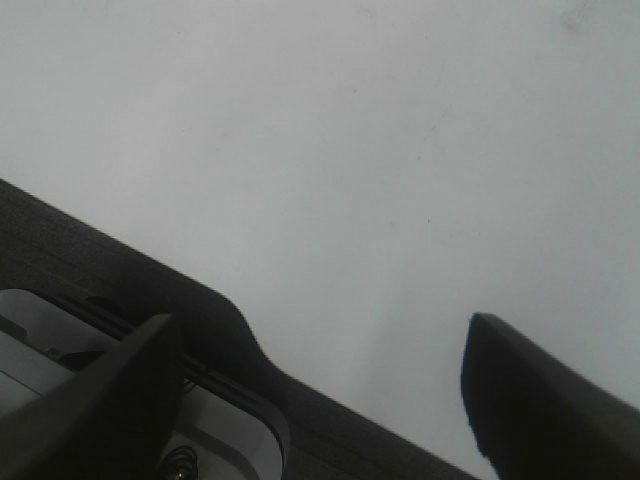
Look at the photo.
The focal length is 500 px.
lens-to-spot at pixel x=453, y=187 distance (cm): 32.4
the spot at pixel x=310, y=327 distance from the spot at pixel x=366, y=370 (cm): 4.3
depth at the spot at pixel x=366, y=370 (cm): 30.5
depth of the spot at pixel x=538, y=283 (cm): 31.0
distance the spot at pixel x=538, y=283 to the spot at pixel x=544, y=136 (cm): 9.6
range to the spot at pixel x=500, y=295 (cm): 30.9
